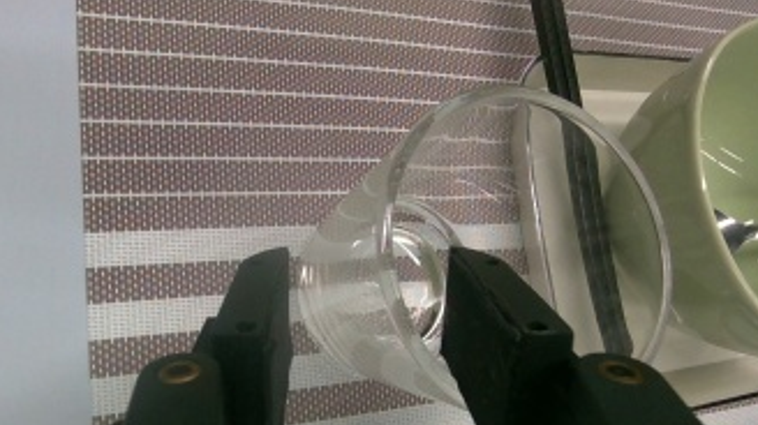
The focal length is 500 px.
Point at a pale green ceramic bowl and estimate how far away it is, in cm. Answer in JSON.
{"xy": [715, 137], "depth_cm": 20.9}
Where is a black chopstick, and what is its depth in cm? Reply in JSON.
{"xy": [565, 77], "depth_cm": 20.0}
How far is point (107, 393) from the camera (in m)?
0.152
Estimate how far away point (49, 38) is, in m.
0.164
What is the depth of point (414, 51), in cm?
20.7
